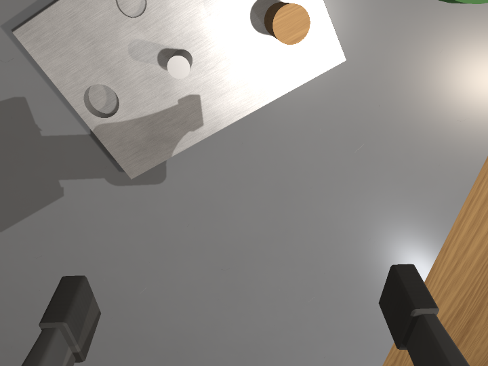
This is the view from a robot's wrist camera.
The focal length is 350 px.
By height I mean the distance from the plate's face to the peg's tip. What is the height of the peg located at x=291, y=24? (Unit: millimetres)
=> approximately 46 mm
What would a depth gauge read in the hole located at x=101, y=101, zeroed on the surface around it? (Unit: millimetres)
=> approximately 13 mm
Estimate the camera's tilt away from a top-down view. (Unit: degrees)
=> approximately 28 degrees
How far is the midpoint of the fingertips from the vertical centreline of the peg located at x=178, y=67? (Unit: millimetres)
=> approximately 45 mm
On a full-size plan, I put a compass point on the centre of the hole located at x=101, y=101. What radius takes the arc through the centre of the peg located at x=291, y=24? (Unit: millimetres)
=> approximately 158 mm
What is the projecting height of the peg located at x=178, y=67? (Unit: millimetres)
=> approximately 32 mm
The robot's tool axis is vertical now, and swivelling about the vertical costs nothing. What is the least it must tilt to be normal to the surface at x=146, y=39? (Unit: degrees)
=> approximately 0 degrees
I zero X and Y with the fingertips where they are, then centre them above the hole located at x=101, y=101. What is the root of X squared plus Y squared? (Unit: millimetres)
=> approximately 102 mm
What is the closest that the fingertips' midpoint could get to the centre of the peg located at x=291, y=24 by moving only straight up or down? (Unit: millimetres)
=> approximately 74 mm
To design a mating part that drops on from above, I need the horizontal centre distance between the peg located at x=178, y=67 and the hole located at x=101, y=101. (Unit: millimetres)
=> approximately 76 mm
